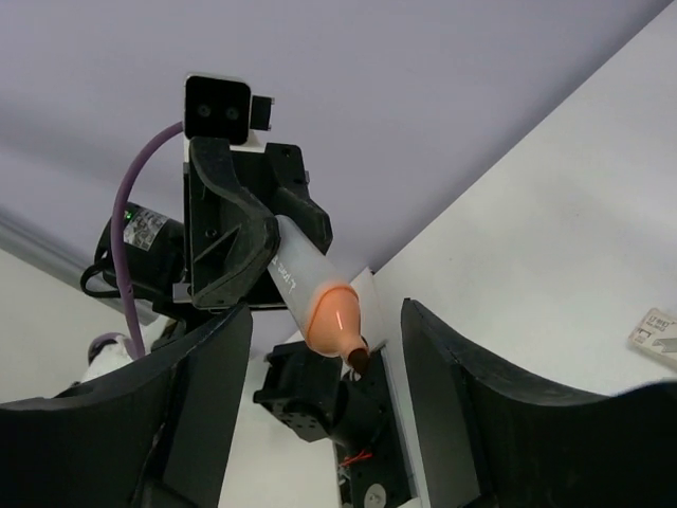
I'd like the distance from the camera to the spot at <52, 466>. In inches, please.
2.1
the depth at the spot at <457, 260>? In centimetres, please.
53.0
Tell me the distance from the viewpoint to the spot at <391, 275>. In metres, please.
0.630
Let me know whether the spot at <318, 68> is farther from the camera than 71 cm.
no
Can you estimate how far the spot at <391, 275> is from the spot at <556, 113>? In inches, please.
12.2
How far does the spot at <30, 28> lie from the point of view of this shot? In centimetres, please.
49.6
